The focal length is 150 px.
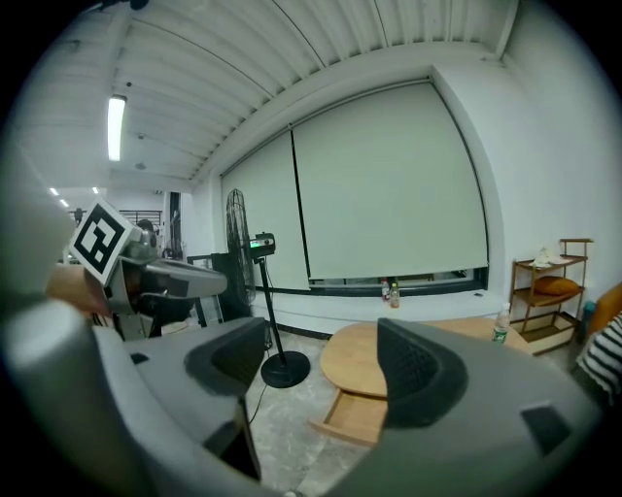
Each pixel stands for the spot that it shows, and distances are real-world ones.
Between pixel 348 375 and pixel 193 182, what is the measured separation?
4.209 metres

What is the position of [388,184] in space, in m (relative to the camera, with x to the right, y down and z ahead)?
(0.630, -0.552, 1.154)

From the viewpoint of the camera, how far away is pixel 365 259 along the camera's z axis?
1.304m

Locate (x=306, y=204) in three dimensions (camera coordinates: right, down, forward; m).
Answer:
(-0.101, -0.472, 1.550)

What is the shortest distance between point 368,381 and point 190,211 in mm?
4384

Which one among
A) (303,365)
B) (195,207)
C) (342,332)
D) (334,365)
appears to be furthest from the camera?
(195,207)

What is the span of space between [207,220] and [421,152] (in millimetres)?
3314

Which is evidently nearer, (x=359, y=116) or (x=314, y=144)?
(x=359, y=116)

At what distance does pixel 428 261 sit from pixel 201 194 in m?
3.870

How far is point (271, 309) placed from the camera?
996 millimetres

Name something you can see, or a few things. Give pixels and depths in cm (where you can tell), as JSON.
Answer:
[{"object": "open drawer", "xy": [357, 414]}, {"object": "tabletop", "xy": [365, 361], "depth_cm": 53.3}]

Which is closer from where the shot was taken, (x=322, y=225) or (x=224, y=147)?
(x=322, y=225)

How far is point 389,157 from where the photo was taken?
111.9 cm

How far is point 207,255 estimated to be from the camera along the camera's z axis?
4.723ft

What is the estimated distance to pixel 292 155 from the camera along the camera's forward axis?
1.594m

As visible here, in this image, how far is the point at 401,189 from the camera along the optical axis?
1106mm

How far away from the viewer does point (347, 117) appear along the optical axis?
4.074 ft

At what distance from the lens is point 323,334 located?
54.06 inches
